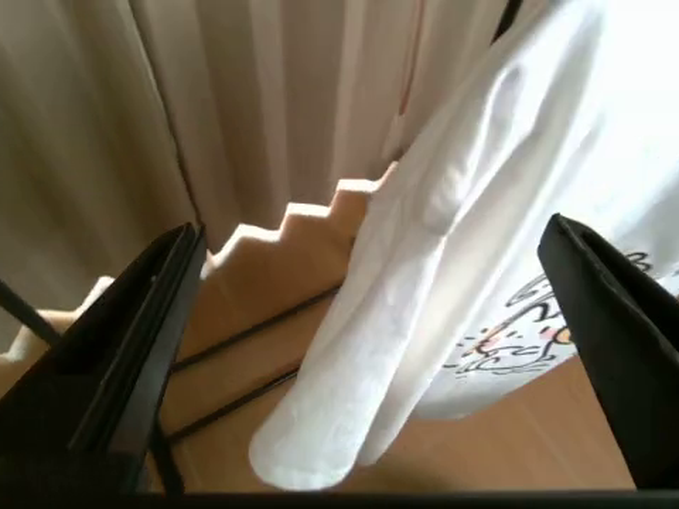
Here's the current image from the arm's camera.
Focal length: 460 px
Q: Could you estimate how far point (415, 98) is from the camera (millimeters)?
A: 1343 mm
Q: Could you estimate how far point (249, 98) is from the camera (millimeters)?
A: 1048 mm
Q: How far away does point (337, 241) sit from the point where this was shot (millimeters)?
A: 1540 mm
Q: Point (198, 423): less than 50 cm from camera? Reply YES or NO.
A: NO
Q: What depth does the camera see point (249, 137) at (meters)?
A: 1.150 m
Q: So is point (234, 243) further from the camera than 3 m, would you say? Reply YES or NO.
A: NO
